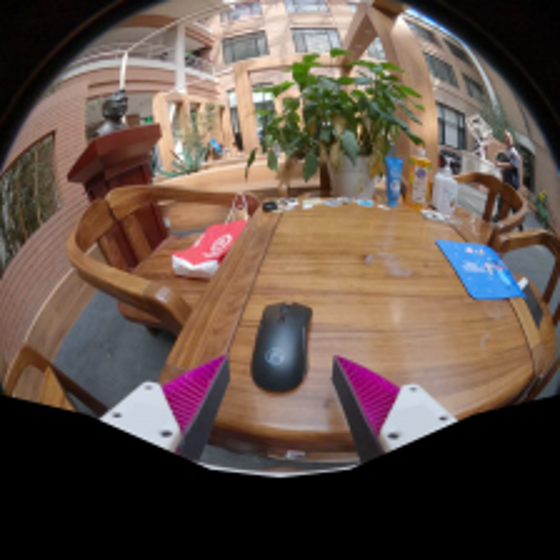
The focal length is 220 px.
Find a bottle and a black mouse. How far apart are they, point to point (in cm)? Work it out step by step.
Bottle: pixel (418, 186), depth ≈ 52.6 cm
Black mouse: pixel (278, 363), depth ≈ 20.9 cm
Gap in the image plane ≈ 56.5 cm
Depth gap = 52.6 − 20.9 = 31.7 cm
Straight-line distance = √(gap in the image plane² + depth gap²) = √(56.5² + 31.7²) = 64.8 cm
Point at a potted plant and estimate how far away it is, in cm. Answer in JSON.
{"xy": [348, 126], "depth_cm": 79.9}
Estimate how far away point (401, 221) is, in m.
0.508
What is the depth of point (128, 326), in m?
1.018
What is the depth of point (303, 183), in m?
1.533
